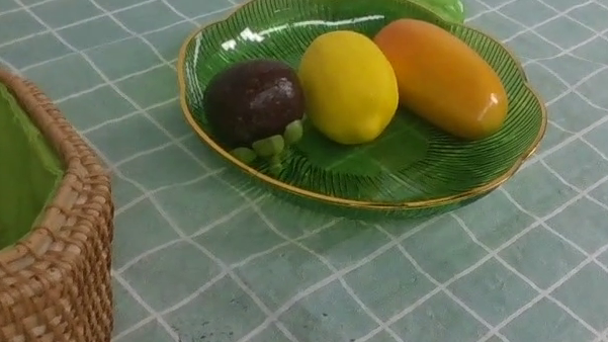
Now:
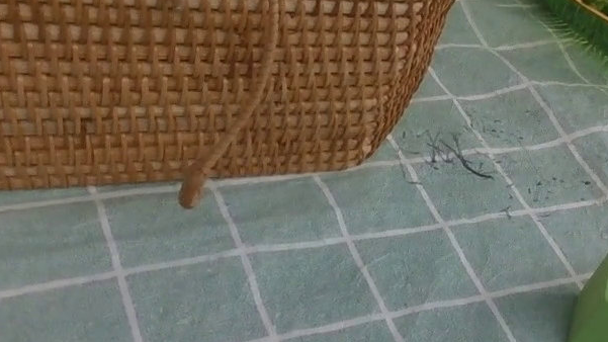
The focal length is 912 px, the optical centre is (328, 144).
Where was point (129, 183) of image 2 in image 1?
out of view
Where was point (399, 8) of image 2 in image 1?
[37, 330]
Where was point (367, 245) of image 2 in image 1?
out of view
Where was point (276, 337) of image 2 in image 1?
out of view
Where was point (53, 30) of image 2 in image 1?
out of view
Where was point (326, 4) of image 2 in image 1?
out of view
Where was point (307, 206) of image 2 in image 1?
out of view
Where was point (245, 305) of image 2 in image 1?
out of view
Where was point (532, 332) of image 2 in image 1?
out of view
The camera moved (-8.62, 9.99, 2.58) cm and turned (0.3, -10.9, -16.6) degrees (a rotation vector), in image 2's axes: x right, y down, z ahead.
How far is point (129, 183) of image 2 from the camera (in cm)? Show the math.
In image 1: out of view, so can't triangulate
Depth by eye ≈ 37.8 cm
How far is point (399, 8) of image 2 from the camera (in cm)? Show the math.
In image 1: (37, 330)
Lens distortion: small
With the camera's turn undone = (37, 330) rotated by (-0.3, 10.9, 16.6) degrees = (178, 264)
Shift in y = 264 − 8 = 256 px
Pixels from centre = 264 − 144 = 120 px
Depth = (focal length × move down − pixels from centre × move ahead) / shift = (912 × 9.99 − 120 × 2.58) / 256 = (9110.88 − 309.6) / 256 = 8801.28 / 256 = 34.4 cm
